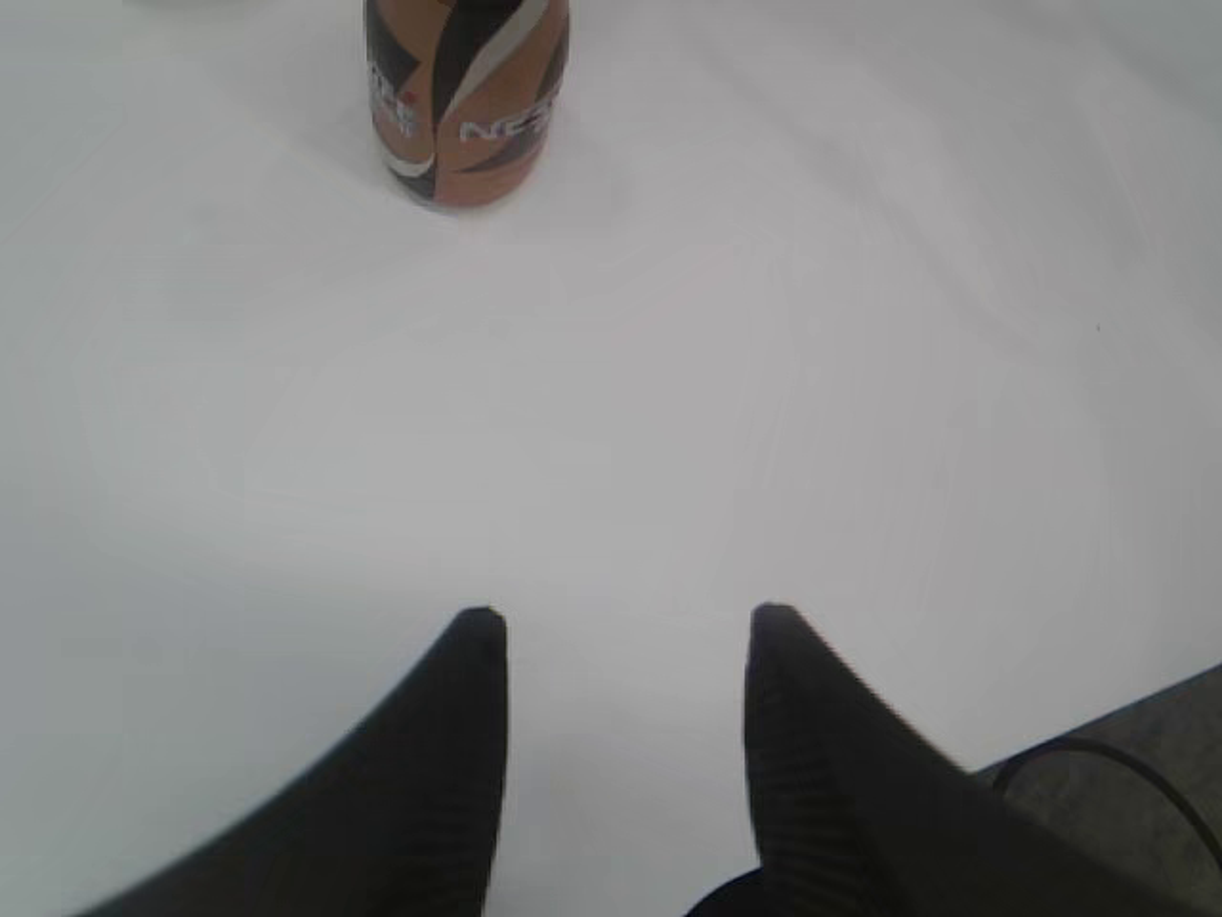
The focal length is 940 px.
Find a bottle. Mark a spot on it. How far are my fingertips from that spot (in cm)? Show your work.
Where the fingertips would meet: at (630, 674), depth ~ 12.0 cm
Bottle: at (464, 71), depth ~ 24.6 cm
Ahead = object depth - fingertip depth = 24.6 - 12.0 = 12.6 cm
Right of the fingertips ~ -4.1 cm
Down from the fingertips ~ -12.4 cm
Distance = sqrt(ahead**2 + right**2 + down**2) = sqrt(12.6**2 + (-4.1)**2 + (-12.4)**2) = 18.1 cm
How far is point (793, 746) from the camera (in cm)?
9.4
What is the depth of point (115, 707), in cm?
28.0
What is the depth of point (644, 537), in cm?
32.3
